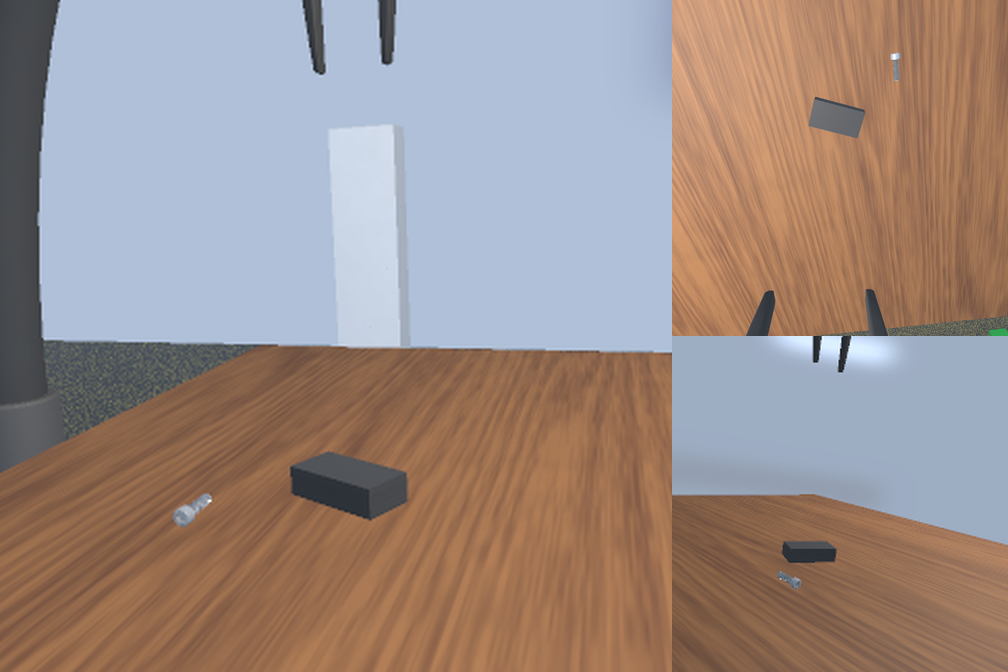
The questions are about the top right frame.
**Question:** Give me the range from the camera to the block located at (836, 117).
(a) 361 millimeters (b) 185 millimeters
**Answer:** a

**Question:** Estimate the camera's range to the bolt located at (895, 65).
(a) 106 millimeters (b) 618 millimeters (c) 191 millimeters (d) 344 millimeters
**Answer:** d

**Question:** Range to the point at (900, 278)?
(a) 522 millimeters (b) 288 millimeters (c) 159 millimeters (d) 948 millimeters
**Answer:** a

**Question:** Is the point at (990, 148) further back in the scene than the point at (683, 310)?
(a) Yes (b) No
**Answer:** b

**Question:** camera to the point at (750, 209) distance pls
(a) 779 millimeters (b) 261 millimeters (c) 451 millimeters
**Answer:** c

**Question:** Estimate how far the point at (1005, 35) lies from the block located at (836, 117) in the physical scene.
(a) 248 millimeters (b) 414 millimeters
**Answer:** a

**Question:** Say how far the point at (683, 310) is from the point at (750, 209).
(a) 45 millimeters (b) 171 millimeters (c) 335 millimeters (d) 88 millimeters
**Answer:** c

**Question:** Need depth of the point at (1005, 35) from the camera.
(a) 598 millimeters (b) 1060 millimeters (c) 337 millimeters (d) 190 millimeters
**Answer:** c

